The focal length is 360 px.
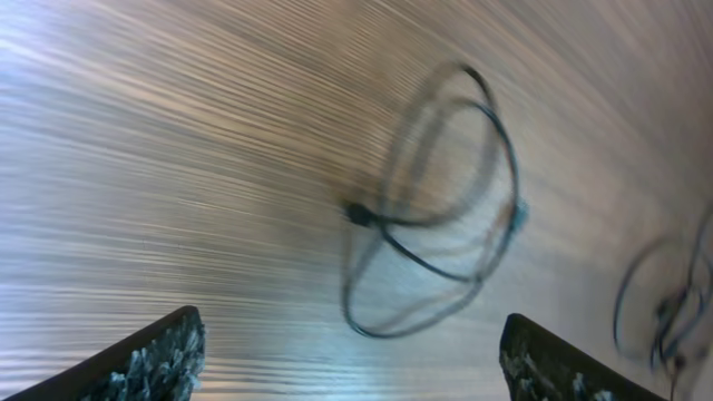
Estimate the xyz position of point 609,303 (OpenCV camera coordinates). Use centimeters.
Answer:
(31.2, 12.6, 44.1)

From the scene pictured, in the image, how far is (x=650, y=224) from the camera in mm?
447

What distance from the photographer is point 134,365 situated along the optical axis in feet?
0.22

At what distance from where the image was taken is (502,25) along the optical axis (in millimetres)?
256

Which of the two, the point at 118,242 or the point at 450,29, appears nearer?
the point at 118,242

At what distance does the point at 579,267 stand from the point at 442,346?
0.19 meters

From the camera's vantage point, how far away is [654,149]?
410 mm

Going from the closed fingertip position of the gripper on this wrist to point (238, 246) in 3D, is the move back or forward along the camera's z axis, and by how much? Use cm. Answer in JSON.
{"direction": "forward", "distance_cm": 10.4}

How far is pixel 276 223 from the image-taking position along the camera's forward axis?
0.21m

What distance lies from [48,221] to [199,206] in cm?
6.1

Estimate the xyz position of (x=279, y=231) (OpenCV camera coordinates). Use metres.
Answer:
(-0.045, 0.017, 0.209)

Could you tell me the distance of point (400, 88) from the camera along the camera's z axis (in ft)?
0.74

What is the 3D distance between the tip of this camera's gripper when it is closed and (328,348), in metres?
0.17

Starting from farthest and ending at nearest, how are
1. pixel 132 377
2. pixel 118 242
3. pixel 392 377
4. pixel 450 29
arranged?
pixel 392 377, pixel 450 29, pixel 118 242, pixel 132 377

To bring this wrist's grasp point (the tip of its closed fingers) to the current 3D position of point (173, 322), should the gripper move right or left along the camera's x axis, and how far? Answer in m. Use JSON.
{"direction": "left", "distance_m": 0.041}

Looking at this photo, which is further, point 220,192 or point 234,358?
point 234,358

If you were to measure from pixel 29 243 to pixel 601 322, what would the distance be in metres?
0.54

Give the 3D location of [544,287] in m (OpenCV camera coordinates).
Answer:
(0.187, 0.086, 0.360)

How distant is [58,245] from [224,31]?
123 millimetres

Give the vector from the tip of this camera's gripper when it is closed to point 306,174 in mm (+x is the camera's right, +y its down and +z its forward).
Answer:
(-28, -49, 114)

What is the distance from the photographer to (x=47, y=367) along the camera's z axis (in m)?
0.17

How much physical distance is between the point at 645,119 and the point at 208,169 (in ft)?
1.45

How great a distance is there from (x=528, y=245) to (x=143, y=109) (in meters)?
0.32

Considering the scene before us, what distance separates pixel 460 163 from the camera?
0.875 feet

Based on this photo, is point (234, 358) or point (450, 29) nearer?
point (234, 358)

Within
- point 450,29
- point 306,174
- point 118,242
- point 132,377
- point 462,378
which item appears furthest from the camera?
point 462,378

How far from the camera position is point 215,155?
0.18 meters
